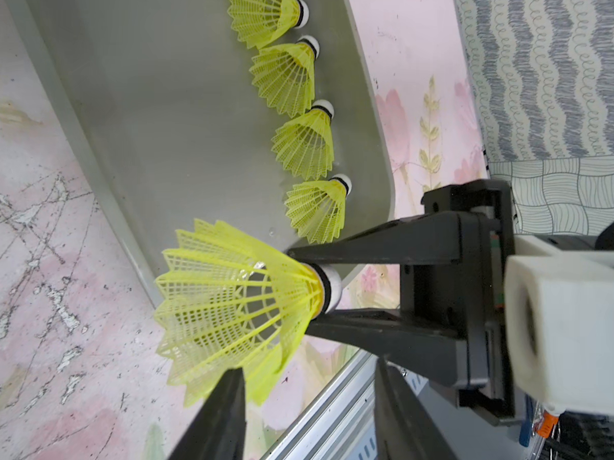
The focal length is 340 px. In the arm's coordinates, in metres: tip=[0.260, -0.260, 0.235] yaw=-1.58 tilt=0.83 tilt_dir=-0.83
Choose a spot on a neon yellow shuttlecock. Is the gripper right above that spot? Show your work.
Neon yellow shuttlecock: at (244, 298)
Going straight down, the gripper lands at: (227, 337)
Gap right in the picture ≈ 0.006 m
Gap up in the picture ≈ 0.013 m
Picture right, in the arm's axes = (cos(yaw), sin(yaw)) = (cos(-1.58), sin(-1.58)) = (-0.009, -1.000)
Picture up, in the arm's axes = (-sin(yaw), cos(yaw)) = (1.000, -0.009)
Move = gap right · picture right + gap up · picture up = 0.006 · (-0.009, -1.000) + 0.013 · (1.000, -0.009) = (0.013, -0.006) m
Goal = tip + move = (0.260, -0.260) + (0.013, -0.006) = (0.273, -0.266) m
Length of the move = √(0.013² + (-0.006)²) = 0.014 m
Lined up (within 0.02 m)? 0.014 < 0.02, so yes
